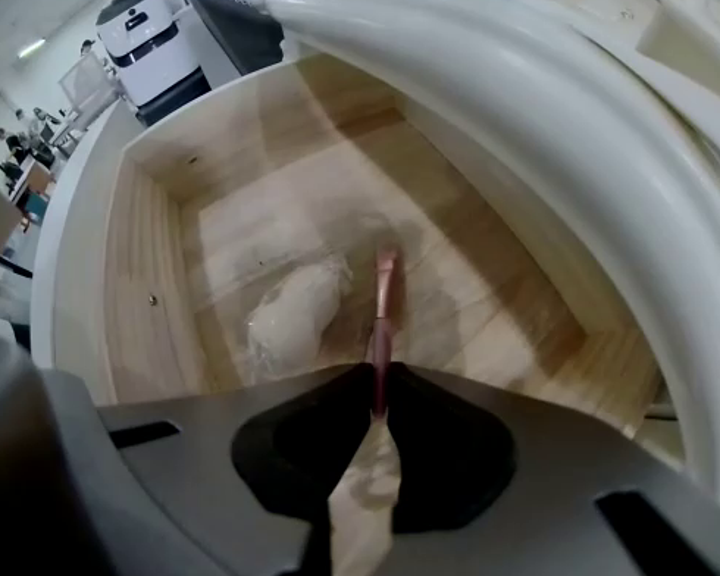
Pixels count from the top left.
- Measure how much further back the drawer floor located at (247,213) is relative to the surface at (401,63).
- 12.2 centimeters
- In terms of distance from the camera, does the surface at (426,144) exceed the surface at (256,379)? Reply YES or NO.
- YES
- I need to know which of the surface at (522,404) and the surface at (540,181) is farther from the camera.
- the surface at (522,404)
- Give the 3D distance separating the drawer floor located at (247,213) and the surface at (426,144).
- 16.9 centimeters
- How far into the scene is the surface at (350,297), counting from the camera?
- 14.7 centimeters
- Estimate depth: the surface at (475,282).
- 14.2 centimeters
